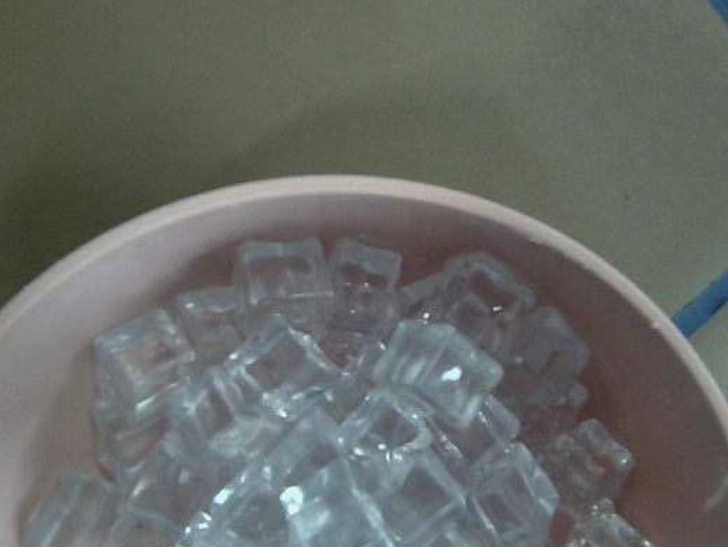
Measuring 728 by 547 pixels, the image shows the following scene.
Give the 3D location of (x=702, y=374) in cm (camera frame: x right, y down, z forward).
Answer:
(7.4, 2.2, 14.0)

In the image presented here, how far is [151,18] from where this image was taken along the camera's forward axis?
8.83 inches

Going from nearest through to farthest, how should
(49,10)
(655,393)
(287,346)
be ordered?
(655,393) < (287,346) < (49,10)

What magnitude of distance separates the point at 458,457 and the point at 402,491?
0.062ft

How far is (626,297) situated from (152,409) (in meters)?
0.13

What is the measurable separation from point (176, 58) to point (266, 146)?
0.139 feet

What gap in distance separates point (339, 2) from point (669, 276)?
0.15 meters

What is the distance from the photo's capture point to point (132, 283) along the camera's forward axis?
0.17 m

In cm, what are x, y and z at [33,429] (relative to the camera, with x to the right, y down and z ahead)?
(-9.2, 4.3, 18.0)

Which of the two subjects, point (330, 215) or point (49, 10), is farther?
point (49, 10)

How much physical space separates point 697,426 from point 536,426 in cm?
5.0

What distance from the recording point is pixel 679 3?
22.8 cm

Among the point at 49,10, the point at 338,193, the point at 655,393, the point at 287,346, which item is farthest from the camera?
the point at 49,10

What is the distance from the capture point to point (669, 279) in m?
0.24

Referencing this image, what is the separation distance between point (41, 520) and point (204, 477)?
4.9 centimetres

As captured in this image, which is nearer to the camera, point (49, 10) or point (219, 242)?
point (219, 242)

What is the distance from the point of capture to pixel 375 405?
0.567 feet

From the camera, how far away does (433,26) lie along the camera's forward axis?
22.7cm

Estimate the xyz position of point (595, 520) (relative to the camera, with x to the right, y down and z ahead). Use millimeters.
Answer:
(68, 73, 190)

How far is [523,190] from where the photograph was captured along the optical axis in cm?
23.4

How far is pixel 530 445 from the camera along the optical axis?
0.632 feet

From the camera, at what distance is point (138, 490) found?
0.19 meters

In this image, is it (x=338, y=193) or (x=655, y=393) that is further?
(x=655, y=393)
